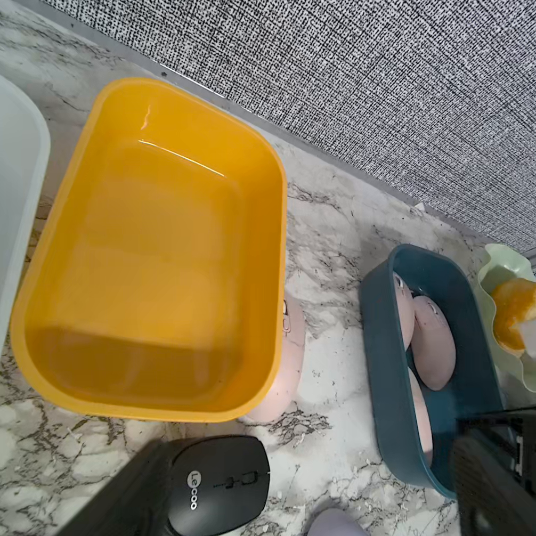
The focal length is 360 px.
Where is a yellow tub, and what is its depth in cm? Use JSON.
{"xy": [149, 308], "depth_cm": 28.2}
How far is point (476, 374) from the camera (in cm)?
42.8
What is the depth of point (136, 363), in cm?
26.3
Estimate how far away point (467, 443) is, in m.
0.089
